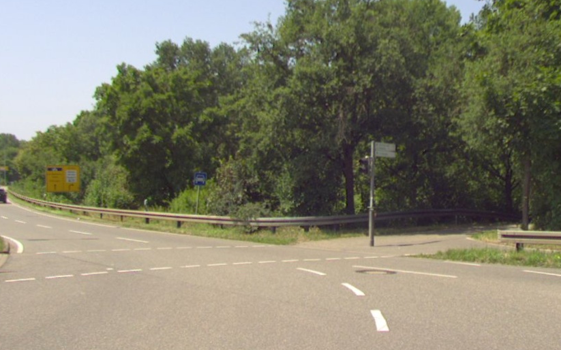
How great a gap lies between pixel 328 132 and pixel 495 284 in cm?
1760

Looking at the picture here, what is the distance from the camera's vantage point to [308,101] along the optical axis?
26.5 m

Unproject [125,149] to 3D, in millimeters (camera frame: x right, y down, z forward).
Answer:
(-9139, -1475, 41381)

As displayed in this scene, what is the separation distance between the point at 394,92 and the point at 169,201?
18.8m

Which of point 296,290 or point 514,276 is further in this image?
point 514,276

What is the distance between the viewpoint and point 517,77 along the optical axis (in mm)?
19924

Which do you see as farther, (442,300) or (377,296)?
(377,296)

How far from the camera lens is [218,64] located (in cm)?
7005

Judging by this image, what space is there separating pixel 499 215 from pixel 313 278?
89.0 ft

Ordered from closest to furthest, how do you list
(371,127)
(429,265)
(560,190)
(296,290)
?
(296,290) < (429,265) < (560,190) < (371,127)

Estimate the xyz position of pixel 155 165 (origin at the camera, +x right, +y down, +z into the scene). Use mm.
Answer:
(-7687, -603, 43401)

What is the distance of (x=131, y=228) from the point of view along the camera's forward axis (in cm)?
3662

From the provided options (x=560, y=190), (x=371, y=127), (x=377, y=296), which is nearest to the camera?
(x=377, y=296)

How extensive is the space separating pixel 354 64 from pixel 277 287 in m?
17.6

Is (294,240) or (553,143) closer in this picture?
(553,143)

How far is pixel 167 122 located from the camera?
41121 mm

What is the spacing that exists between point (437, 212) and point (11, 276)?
963 inches

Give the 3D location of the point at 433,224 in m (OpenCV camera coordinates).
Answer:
(7.19, 2.23, 31.24)

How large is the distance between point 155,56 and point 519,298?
6613 cm

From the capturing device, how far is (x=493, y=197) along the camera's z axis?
3651 cm

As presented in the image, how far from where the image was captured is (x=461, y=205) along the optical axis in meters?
33.7

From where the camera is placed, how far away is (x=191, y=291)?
11164 mm

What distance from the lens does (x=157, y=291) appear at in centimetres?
1140
